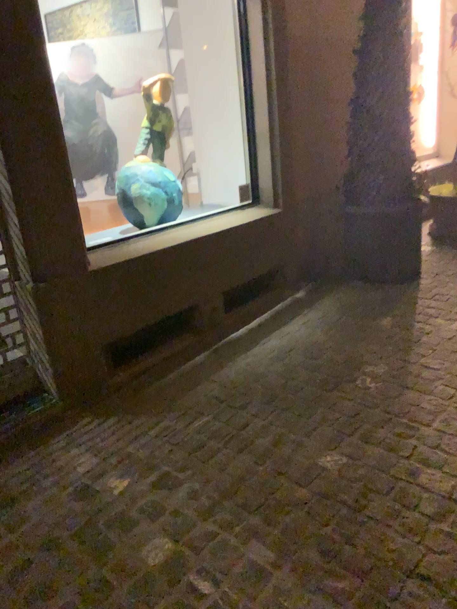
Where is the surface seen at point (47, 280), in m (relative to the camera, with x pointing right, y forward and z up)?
(-0.78, 2.16, 0.07)

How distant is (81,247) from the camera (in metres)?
2.30

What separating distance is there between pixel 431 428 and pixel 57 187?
6.01ft

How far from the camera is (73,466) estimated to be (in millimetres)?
1983

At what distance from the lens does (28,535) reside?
169cm

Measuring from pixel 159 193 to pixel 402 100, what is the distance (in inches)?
63.6

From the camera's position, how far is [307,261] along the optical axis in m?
3.71

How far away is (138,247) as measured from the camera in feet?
8.41

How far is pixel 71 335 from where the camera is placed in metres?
2.27

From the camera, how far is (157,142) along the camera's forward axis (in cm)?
313

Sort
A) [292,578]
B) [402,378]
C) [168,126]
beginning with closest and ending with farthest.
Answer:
[292,578] → [402,378] → [168,126]

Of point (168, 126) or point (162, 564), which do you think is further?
point (168, 126)

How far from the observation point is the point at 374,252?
3.35 meters

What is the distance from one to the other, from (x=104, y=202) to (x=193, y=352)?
1.93m

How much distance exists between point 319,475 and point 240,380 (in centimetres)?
75

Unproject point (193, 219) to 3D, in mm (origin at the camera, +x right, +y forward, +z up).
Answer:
(-217, 3123, 494)

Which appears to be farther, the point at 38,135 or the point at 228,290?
the point at 228,290

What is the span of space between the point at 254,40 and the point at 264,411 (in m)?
2.28

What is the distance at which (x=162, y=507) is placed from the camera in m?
1.75

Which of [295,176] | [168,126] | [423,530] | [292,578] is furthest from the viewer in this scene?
[295,176]

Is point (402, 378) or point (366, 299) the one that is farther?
point (366, 299)

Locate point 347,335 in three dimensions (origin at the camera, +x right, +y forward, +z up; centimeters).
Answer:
(67, 279, -21)

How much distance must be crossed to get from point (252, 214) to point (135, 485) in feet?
6.37
